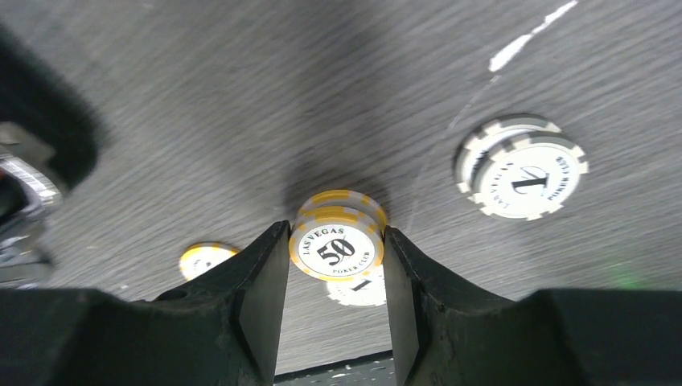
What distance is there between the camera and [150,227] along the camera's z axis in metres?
0.165

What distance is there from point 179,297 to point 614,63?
13.7cm

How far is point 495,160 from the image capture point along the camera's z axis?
0.122 metres

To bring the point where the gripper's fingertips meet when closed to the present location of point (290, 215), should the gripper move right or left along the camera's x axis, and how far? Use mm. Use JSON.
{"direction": "left", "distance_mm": 20}

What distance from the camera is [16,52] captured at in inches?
4.52

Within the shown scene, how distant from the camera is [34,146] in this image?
0.346 feet

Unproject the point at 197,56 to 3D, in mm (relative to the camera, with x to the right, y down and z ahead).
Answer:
(-47, -45, 112)

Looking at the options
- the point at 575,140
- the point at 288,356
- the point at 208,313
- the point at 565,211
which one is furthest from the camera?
the point at 288,356

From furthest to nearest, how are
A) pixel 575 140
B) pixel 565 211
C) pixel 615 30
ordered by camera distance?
pixel 565 211
pixel 575 140
pixel 615 30

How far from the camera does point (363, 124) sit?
0.408 ft

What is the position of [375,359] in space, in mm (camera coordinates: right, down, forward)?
(22, 113, 236)

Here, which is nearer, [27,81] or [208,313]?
[208,313]

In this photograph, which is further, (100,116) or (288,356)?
(288,356)

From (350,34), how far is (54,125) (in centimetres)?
10.2

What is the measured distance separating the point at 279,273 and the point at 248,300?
41 millimetres

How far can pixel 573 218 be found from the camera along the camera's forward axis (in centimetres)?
14.6

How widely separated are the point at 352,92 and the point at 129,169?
0.099 metres

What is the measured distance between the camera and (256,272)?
91 mm

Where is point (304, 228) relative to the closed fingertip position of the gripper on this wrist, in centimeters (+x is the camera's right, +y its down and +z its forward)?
(-1.2, -0.3, -1.4)

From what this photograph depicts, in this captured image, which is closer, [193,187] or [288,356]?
[193,187]

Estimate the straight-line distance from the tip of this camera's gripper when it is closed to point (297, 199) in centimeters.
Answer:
2.2

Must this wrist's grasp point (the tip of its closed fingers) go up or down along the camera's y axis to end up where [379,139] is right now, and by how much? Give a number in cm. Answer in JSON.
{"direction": "up", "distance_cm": 3.7}

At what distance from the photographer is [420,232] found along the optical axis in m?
0.156

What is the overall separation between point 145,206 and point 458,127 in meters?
0.138

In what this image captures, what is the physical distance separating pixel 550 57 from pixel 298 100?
0.265ft

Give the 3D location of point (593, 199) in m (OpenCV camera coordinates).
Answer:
(0.101, 0.002, 0.139)

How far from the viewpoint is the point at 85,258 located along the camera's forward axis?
184 mm
